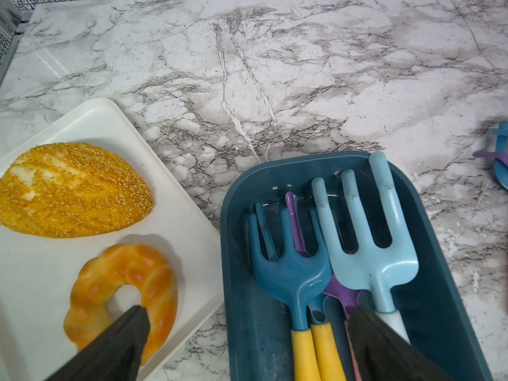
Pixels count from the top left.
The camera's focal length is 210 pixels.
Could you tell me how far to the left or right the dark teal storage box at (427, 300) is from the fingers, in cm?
right by 14

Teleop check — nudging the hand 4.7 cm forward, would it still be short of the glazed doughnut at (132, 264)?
yes

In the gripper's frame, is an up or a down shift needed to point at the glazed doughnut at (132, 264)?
down

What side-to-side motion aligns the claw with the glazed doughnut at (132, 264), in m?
left by 0.11

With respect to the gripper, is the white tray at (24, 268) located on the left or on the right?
left

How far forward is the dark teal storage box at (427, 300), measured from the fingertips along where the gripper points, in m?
0.05

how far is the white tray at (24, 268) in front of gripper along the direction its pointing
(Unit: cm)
11

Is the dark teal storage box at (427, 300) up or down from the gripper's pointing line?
down

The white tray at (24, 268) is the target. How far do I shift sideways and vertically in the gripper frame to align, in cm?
left by 24 / down by 8

